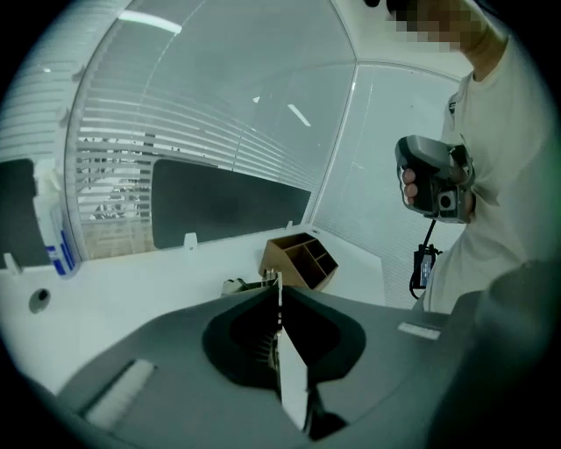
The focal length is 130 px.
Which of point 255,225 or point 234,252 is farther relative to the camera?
point 255,225

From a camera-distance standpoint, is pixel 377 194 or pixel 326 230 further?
pixel 326 230

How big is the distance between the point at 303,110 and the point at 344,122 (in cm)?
58.0

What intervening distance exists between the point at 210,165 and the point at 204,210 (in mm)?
129

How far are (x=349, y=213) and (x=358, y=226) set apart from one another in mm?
119

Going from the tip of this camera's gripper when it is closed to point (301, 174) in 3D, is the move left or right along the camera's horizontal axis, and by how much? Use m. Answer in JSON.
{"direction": "right", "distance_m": 0.108}

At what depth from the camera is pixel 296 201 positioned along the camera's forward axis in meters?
0.74

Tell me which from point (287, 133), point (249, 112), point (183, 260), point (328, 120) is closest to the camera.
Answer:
point (183, 260)

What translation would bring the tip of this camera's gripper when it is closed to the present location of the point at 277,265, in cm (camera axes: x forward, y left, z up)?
(20.9, 1.6, -5.4)

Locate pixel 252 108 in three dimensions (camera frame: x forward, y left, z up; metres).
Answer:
(0.345, 0.093, 0.370)

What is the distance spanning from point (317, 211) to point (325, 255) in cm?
69.8

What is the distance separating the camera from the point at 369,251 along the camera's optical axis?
32.66 inches

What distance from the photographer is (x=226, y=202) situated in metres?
0.40

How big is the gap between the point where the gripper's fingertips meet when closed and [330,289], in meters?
0.35

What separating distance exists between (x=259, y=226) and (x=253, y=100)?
0.48 m

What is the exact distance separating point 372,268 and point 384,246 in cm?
29.8

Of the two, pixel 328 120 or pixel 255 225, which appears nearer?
pixel 255 225

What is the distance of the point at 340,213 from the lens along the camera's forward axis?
0.95m

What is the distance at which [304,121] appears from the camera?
0.56 metres

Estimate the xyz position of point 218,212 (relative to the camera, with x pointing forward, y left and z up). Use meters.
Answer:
(0.395, 0.196, 0.030)

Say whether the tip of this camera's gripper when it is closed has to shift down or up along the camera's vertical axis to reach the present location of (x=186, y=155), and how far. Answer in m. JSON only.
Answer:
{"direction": "up", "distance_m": 0.216}

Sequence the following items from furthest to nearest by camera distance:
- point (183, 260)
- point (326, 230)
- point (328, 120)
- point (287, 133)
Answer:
1. point (326, 230)
2. point (328, 120)
3. point (287, 133)
4. point (183, 260)

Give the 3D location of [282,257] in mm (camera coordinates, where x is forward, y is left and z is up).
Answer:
(309, -4, -84)

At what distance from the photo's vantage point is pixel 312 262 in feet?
1.20

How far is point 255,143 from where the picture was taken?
422mm

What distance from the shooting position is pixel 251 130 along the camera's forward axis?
38.4 cm

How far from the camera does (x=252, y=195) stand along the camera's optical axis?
18.64 inches
